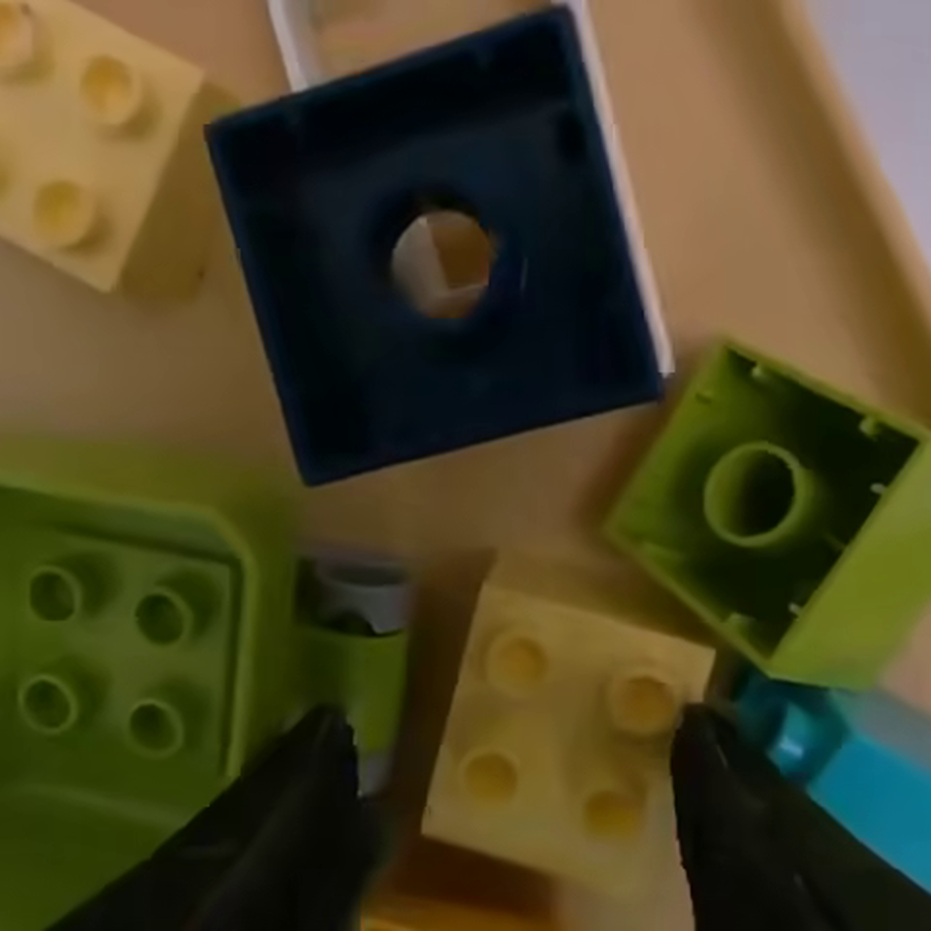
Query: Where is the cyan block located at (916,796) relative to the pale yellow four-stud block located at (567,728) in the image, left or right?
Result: Right.
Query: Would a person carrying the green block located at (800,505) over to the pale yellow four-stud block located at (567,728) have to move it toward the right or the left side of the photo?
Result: Left.
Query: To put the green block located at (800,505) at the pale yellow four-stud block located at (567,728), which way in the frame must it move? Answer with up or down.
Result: Down.
